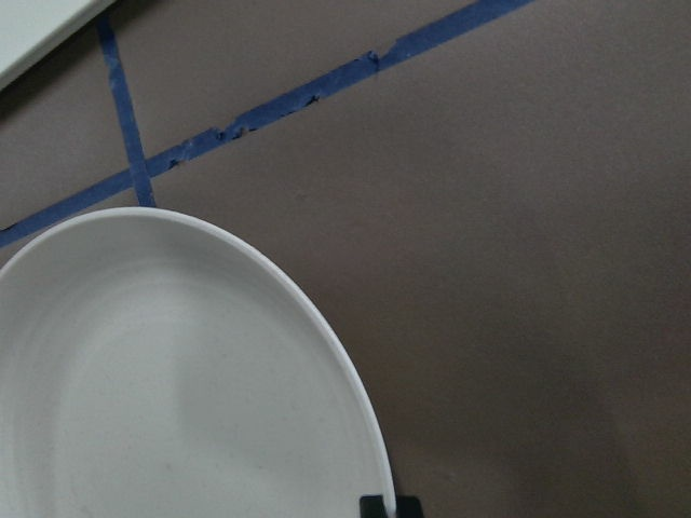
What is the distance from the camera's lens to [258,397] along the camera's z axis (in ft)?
0.68

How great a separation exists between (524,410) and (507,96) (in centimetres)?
11.7

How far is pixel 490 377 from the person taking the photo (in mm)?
187

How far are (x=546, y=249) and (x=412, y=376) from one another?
70 mm

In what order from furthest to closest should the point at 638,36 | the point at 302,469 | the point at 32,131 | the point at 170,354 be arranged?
the point at 32,131 → the point at 170,354 → the point at 302,469 → the point at 638,36

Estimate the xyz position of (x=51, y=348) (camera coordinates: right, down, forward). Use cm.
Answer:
(-13.8, 4.2, 23.2)

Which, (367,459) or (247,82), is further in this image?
(247,82)

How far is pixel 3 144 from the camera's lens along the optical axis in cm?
28.1

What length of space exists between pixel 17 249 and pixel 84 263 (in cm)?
9.2

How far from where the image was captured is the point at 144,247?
20.8cm

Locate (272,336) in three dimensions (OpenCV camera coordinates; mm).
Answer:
(-30, 32, 204)

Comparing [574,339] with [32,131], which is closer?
[574,339]

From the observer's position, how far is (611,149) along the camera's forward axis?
17.6cm

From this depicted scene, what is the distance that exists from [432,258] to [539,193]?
46mm

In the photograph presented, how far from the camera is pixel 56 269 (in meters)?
0.21

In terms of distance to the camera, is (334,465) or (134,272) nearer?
(334,465)

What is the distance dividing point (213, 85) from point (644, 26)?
0.18 m

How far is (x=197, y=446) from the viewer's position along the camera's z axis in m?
0.22

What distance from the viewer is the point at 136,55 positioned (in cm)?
25.0

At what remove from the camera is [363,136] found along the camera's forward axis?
208 millimetres

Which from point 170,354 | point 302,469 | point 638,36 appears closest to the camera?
point 638,36

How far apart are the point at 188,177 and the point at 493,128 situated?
0.14 metres

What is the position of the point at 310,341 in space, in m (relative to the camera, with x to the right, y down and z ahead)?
(-0.014, 0.033, 0.196)
